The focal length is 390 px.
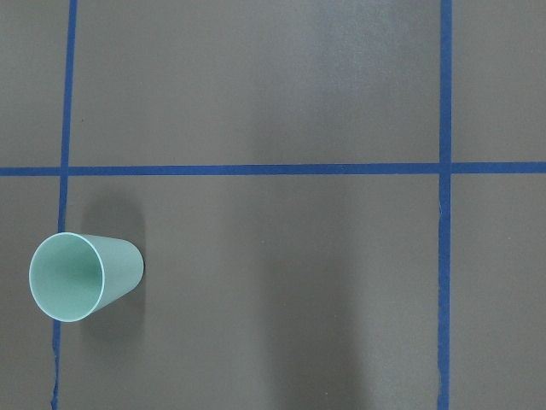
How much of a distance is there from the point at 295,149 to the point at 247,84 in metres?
0.085

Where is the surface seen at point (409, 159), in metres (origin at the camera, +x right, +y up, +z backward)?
(0.128, 0.042, -0.372)

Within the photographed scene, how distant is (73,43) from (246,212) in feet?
0.925

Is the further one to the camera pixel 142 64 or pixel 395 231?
pixel 142 64

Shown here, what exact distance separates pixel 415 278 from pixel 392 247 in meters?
0.036

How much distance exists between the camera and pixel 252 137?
1.322 feet

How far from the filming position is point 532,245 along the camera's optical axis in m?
0.347

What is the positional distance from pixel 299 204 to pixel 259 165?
0.057 meters

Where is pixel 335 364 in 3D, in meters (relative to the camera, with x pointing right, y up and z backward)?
(0.060, -0.154, -0.378)

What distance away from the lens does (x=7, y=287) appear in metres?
0.456

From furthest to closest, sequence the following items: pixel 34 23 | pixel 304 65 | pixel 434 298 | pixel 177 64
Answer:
pixel 34 23, pixel 177 64, pixel 304 65, pixel 434 298

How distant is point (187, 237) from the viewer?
0.413 metres

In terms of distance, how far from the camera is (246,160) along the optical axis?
404 mm

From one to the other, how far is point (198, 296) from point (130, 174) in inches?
5.98

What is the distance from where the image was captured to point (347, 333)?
0.377 metres

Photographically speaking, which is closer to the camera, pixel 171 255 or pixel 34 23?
pixel 171 255

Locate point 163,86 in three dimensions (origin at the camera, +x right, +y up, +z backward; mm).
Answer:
(-119, 126, -425)

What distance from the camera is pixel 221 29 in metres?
0.414

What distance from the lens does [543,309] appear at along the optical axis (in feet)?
1.127

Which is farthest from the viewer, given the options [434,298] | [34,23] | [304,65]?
[34,23]

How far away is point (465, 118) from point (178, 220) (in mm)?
298

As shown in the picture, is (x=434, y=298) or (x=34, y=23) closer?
(x=434, y=298)

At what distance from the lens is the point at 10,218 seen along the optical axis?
458mm
